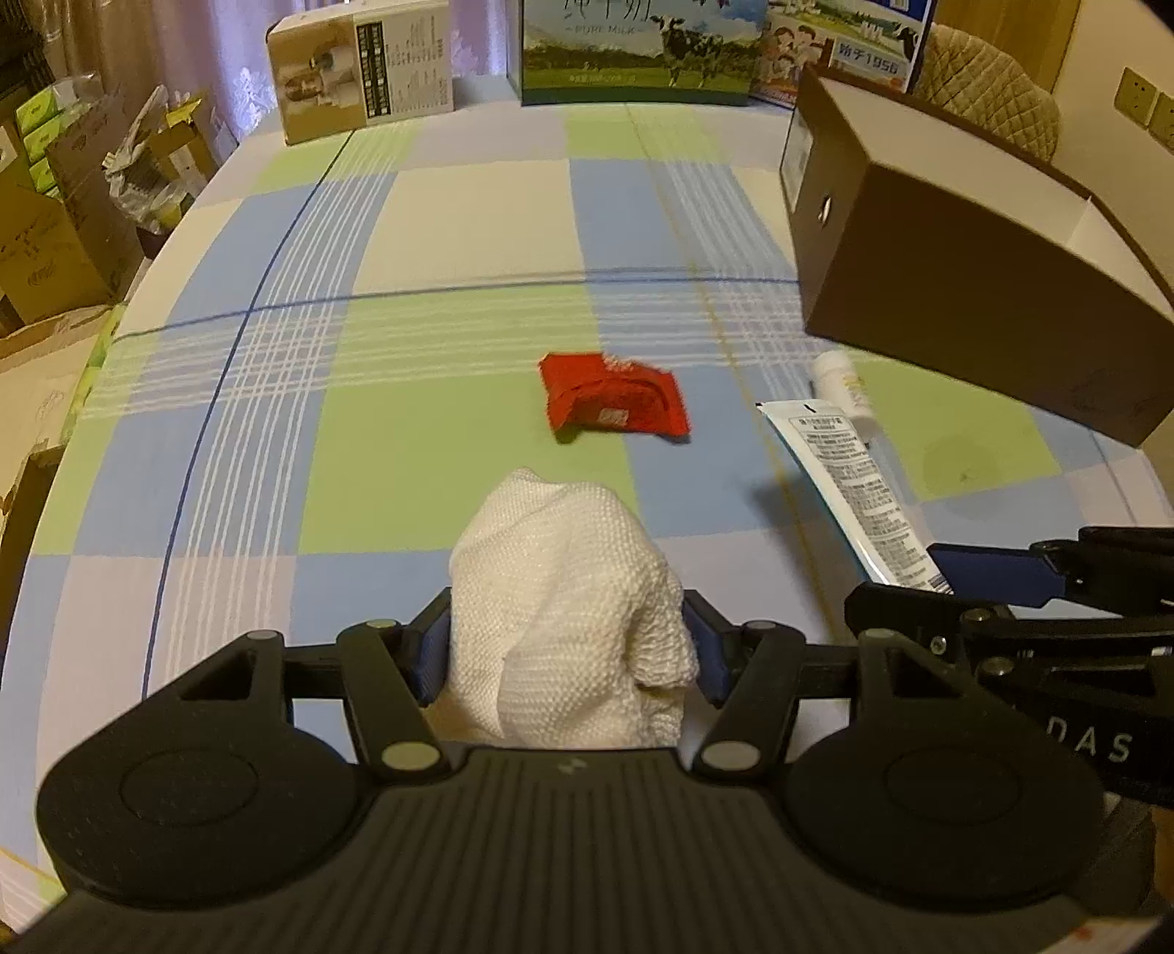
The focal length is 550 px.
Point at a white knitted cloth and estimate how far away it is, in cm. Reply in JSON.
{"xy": [566, 610], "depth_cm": 10.8}
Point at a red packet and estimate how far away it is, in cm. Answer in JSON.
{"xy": [613, 401], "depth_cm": 24.2}
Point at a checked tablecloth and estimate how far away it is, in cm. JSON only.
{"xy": [456, 221], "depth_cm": 35.2}
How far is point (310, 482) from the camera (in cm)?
23.2
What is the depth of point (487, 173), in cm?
39.4
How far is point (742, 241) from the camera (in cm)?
35.5
